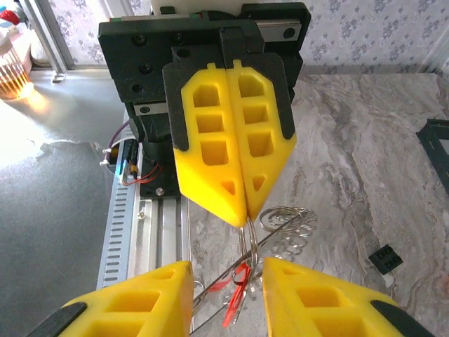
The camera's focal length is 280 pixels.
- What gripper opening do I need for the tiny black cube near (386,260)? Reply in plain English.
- roughly 0.035 m
